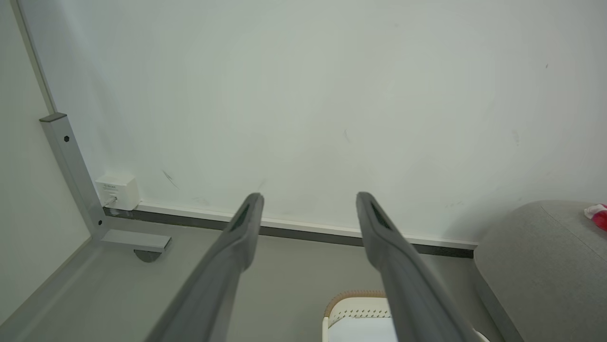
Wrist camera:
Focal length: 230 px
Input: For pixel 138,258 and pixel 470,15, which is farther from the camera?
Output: Pixel 138,258
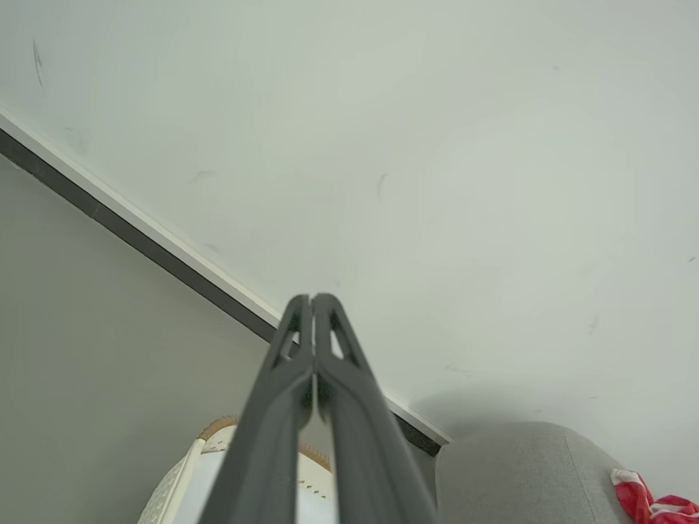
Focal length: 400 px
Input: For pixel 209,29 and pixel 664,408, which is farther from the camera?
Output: Pixel 664,408
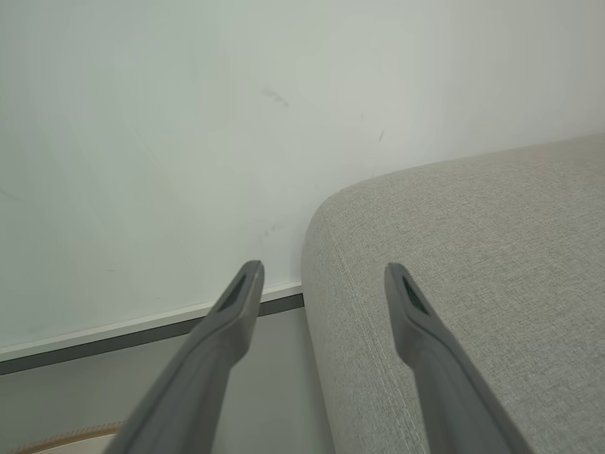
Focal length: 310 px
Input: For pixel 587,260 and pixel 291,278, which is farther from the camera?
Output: Pixel 291,278
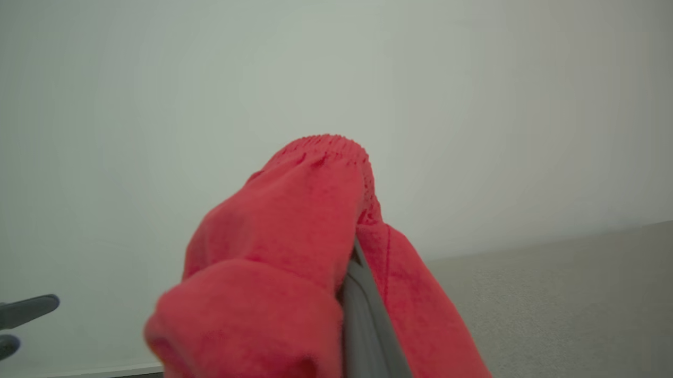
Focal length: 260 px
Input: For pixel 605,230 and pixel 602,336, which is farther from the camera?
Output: Pixel 605,230
